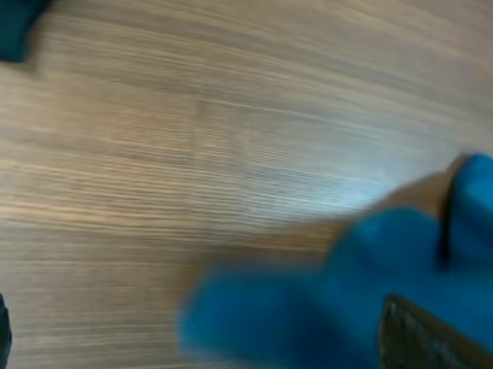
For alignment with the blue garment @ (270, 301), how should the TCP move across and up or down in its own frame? Go 5.4cm to the right and 17.2cm down.
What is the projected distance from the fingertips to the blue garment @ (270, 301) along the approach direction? 18.2cm from the fingertips.
